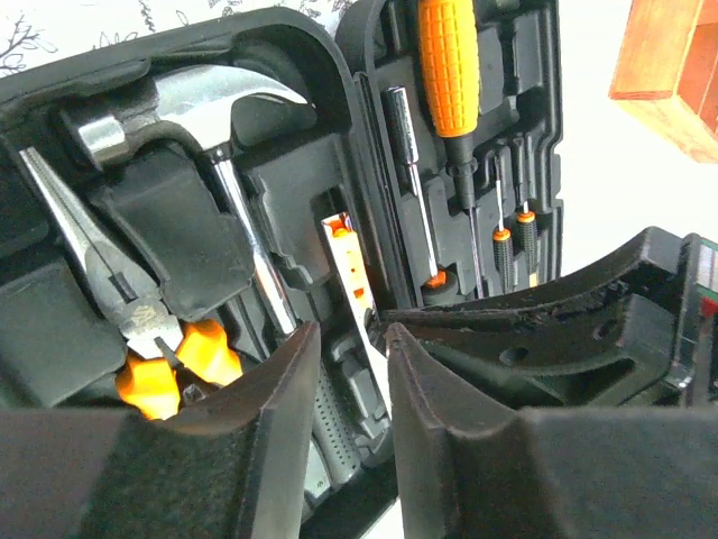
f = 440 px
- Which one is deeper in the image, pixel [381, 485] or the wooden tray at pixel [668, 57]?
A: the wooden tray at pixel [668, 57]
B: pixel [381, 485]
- A
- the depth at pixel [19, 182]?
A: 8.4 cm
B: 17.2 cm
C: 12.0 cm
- C
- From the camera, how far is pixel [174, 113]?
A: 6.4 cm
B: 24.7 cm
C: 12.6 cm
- C
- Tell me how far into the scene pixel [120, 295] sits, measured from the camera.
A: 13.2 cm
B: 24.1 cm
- A
